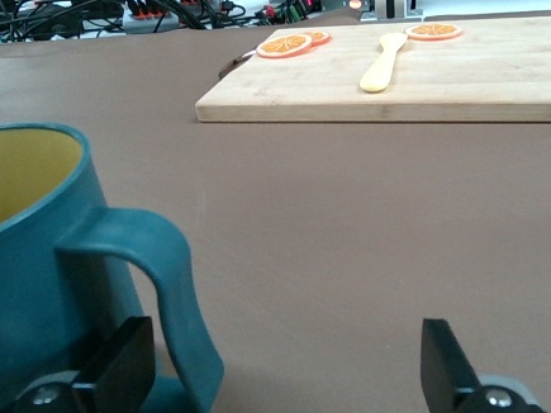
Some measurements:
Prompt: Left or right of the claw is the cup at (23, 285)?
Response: Left.

